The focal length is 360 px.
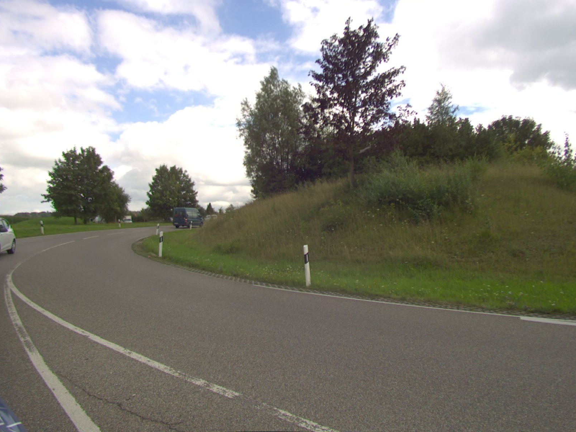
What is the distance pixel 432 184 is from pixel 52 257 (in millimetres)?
15636

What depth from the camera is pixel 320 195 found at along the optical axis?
18.4 m

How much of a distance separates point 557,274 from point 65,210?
50.4 m

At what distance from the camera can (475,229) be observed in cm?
1264

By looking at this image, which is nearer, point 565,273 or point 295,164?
point 565,273

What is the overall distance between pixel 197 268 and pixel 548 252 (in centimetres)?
1101

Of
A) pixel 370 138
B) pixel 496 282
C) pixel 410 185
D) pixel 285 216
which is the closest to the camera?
pixel 496 282

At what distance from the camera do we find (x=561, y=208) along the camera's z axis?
1337 cm

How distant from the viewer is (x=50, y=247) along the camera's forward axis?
60.3 feet

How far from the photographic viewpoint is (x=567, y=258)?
1090 cm

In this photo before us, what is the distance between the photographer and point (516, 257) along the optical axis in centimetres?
1111

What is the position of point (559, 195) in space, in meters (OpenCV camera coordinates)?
(10.39, -0.76, 14.33)

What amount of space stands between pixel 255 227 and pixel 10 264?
10.4 metres

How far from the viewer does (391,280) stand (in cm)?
1042

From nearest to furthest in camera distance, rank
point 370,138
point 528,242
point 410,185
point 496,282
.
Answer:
point 496,282
point 528,242
point 410,185
point 370,138

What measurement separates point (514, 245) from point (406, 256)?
10.7 feet

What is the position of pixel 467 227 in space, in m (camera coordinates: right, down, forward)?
(6.26, 0.39, 12.93)

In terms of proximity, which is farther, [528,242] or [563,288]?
[528,242]

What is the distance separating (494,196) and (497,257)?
4.71 metres

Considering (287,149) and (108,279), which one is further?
(287,149)

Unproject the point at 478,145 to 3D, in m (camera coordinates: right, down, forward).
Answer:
(12.83, -4.65, 24.97)

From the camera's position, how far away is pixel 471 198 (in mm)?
14136

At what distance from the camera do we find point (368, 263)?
40.2ft
